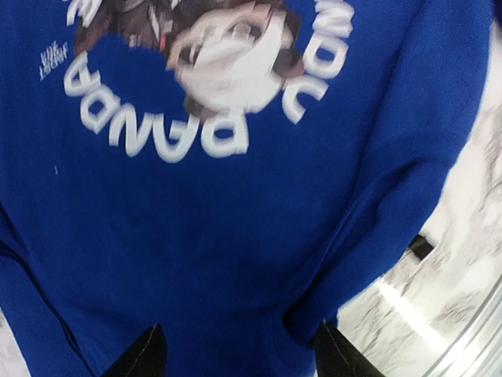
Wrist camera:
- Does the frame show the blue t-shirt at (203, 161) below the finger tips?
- No.
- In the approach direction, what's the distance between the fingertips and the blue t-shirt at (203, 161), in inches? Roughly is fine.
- Roughly 4 inches.
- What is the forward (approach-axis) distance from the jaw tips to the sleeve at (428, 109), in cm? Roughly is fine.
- 9 centimeters more.
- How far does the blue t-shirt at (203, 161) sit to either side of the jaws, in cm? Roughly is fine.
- That's 2 centimeters to the left.
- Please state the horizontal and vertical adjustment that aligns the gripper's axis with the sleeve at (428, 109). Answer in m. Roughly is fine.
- The alignment correction needed for the sleeve at (428, 109) in the gripper's frame is 0.12 meters to the right and 0.07 meters up.
